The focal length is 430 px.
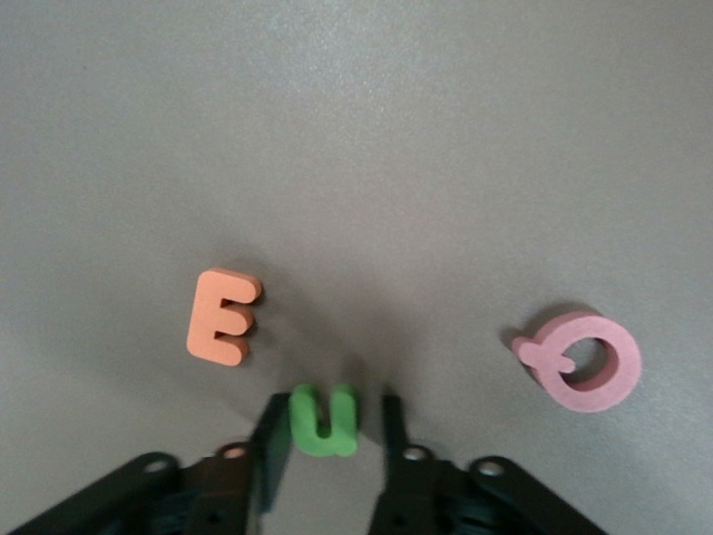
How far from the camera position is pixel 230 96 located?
0.467ft

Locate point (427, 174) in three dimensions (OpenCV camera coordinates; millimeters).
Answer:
(22, -32, 142)

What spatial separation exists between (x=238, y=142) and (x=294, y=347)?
74 mm

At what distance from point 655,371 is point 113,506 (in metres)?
0.17

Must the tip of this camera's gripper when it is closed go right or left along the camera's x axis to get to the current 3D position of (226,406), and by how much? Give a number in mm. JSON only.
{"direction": "left", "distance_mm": 40}

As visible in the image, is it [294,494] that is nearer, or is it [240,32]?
[240,32]

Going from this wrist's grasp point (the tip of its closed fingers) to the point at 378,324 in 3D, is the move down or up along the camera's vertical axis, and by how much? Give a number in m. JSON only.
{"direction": "up", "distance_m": 0.044}

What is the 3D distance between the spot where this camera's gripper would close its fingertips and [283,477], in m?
0.03

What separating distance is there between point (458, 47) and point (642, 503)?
0.17 meters

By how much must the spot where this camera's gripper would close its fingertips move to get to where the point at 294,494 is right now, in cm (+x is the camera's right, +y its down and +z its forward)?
(-1.5, 2.4, 0.2)

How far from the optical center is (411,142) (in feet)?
0.46

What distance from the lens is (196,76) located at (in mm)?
142

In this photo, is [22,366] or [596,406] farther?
[22,366]

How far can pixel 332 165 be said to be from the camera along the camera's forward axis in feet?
0.47

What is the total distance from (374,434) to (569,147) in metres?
0.12

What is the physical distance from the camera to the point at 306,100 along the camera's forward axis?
0.462 feet

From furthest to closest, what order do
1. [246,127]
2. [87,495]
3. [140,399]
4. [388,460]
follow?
[140,399] → [246,127] → [388,460] → [87,495]

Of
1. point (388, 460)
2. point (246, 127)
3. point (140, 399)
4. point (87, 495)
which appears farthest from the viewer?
point (140, 399)

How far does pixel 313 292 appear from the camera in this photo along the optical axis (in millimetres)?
152

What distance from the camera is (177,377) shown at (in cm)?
16.1

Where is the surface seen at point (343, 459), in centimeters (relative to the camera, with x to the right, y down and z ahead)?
(-0.6, 7.0, 16.2)

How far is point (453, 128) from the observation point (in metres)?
0.14

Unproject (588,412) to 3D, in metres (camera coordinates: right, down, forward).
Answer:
(0.081, 0.050, 0.151)

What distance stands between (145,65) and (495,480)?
0.16 m

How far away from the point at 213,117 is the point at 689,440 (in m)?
0.20

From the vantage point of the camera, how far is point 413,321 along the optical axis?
151 millimetres

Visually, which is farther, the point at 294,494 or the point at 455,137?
the point at 294,494
